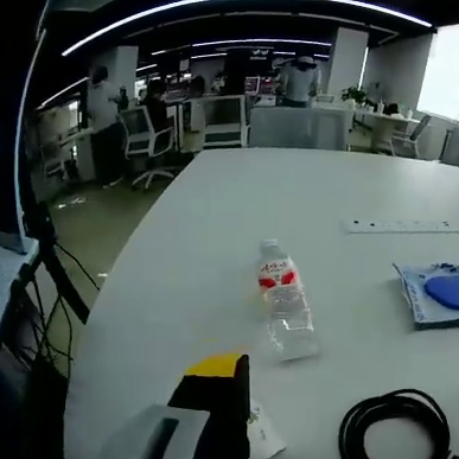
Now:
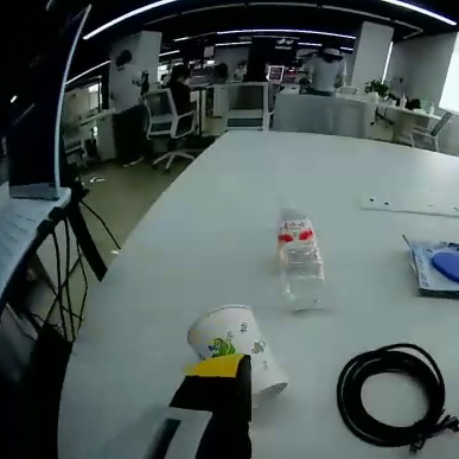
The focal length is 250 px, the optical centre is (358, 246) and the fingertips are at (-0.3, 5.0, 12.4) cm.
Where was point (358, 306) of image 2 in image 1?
[352, 350]
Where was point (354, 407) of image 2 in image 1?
[357, 455]
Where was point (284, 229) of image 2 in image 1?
[264, 271]
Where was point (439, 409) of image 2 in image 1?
[445, 451]
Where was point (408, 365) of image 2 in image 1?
[412, 410]
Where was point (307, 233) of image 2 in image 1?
[290, 275]
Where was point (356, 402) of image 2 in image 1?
[359, 450]
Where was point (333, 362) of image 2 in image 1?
[333, 414]
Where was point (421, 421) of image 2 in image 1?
out of view
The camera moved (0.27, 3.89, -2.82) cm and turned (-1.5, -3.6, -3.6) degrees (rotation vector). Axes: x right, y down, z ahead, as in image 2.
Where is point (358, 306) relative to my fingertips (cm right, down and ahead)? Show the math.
Same point in image 1: (352, 350)
Lens distortion: too large to triangulate
Depth ≈ 30.8 cm
Right of the camera ≈ 0.0 cm
Down from the camera ≈ 7.6 cm
From the fingertips = (right, down, depth) - fingertips = (0.0, 7.6, 30.8) - (-0.3, 5.0, 12.4) = (0.3, 2.6, 18.4) cm
Between the fingers? no
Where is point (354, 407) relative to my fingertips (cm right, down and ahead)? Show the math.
Same point in image 1: (357, 455)
Lens distortion: too large to triangulate
Depth ≈ 19.8 cm
Right of the camera ≈ -0.5 cm
Down from the camera ≈ 15.0 cm
From the fingertips = (right, down, depth) - fingertips = (-0.5, 15.0, 19.8) - (-0.3, 5.0, 12.4) = (-0.2, 10.0, 7.4) cm
Between the fingers? no
